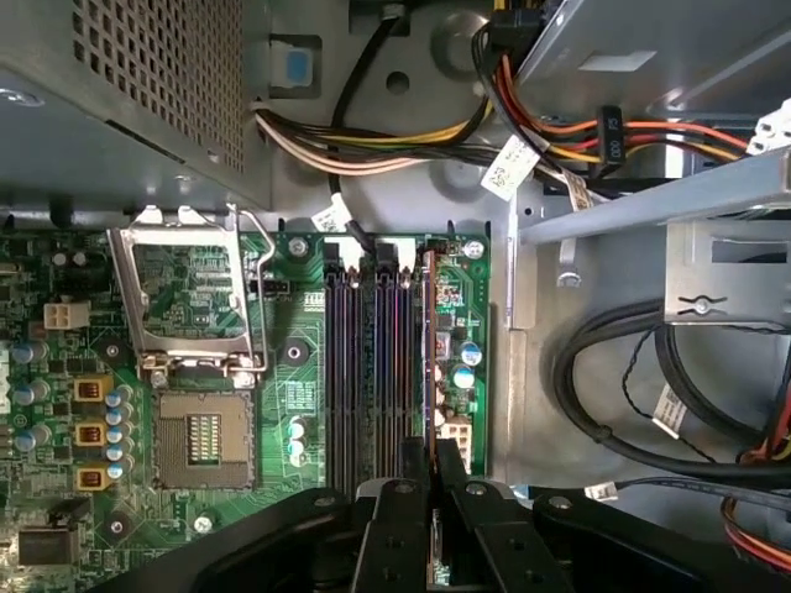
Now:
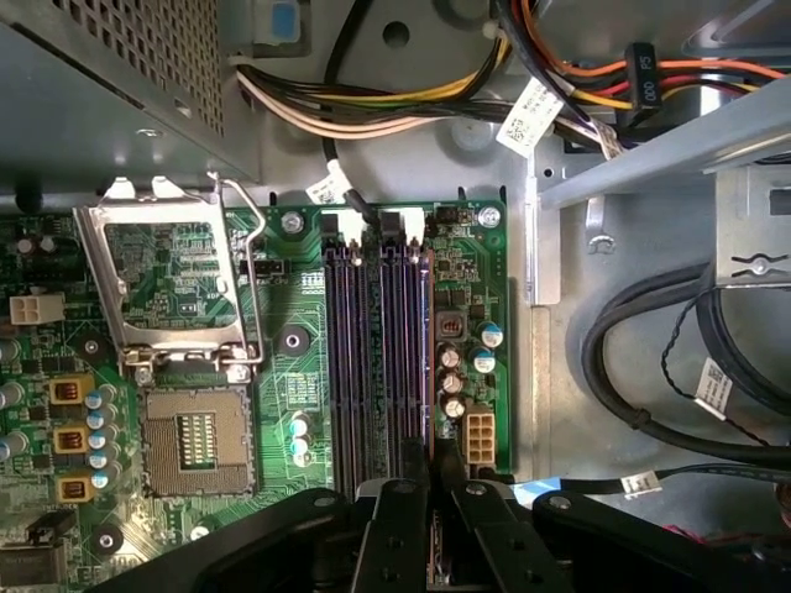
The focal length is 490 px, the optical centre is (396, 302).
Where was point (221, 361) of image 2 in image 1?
[229, 368]
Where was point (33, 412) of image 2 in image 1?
[57, 407]
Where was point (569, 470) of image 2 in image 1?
[538, 478]
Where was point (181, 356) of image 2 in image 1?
[193, 362]
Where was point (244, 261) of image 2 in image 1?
[254, 280]
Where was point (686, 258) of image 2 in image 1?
[648, 292]
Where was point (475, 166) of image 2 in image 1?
[463, 202]
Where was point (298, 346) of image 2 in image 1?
[298, 357]
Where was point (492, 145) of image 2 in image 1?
[479, 185]
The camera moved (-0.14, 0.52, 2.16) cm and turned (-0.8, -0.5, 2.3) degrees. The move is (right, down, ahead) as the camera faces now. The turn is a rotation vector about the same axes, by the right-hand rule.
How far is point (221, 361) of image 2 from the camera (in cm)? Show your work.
Match in image 1: (229, 368)
Lens distortion: small
Without the rotation = (229, 368) rotated by (0.8, 0.5, -2.3) degrees = (237, 367)
Shift in x = 237 − 221 = 16 px
Pixels from centre = 237 − 396 = -159 px
Depth = (focal length × move right − pixels from centre × move ahead) ÷ shift = (490 × (-0.14) − (-159) × 2.16) ÷ 16 = (-68.6 − (-343.44)) ÷ 16 = 274.84 ÷ 16 = 17.2 cm
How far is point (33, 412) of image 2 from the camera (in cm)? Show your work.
Match in image 1: (57, 407)
Lens distortion: small
Without the rotation = (57, 407) rotated by (0.8, 0.5, -2.3) degrees = (69, 413)
Shift in x = 69 − 33 = 36 px
Pixels from centre = 69 − 396 = -327 px
Depth = (focal length × move right − pixels from centre × move ahead) ÷ shift = (490 × (-0.14) − (-327) × 2.16) ÷ 36 = (-68.6 − (-706.32)) ÷ 36 = 637.72 ÷ 36 = 17.7 cm
